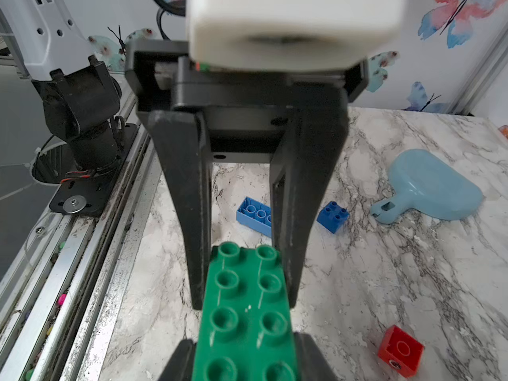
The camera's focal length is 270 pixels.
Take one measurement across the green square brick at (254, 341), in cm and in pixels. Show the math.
Physical size ≈ 3.0 cm
Edge pixels: (198, 341), (293, 341)
Size in the image = 293 − 198 = 95 px
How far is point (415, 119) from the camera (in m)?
0.592
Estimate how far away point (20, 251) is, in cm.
33.3
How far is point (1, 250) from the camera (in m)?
0.334
